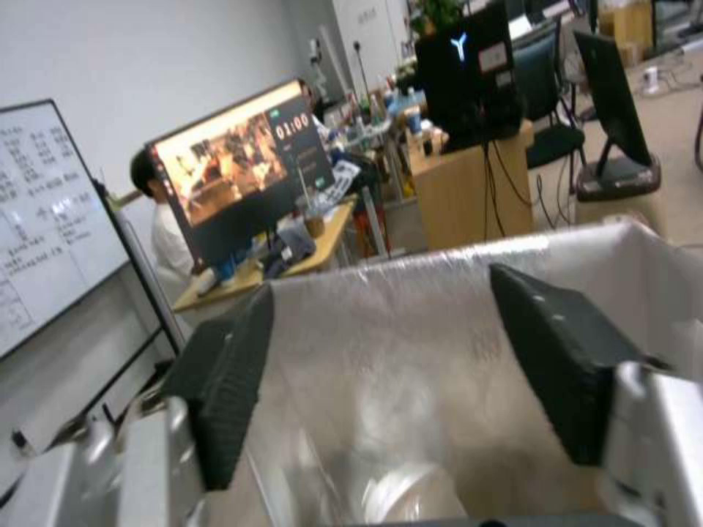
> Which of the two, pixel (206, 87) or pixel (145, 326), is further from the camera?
pixel (206, 87)
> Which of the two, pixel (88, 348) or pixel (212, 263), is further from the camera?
pixel (88, 348)
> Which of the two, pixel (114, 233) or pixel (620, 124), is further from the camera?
pixel (114, 233)
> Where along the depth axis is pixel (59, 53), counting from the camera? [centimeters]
231
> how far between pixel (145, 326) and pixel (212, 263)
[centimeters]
193
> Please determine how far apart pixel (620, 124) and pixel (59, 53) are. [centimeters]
314
